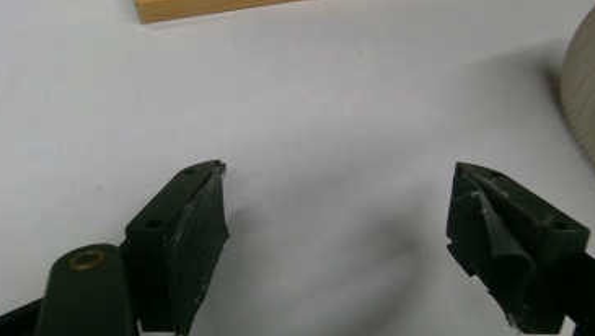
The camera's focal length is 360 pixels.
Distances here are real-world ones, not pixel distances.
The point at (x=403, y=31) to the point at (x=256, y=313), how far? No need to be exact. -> About 14 cm.
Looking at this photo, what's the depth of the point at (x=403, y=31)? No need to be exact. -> About 17 cm.
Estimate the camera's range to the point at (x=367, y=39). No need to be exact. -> About 16 cm.
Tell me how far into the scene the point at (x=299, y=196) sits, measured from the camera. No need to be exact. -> About 12 cm.
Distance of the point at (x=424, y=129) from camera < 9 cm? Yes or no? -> No.
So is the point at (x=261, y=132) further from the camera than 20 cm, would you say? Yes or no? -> No.
